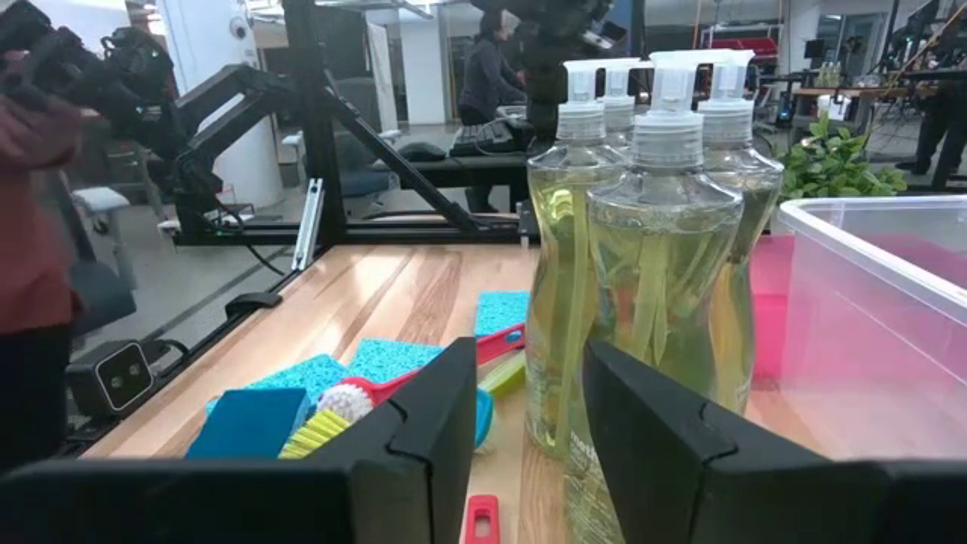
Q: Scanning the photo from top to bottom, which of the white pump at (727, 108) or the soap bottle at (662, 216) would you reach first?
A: the white pump
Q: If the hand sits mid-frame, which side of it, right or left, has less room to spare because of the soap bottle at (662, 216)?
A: right
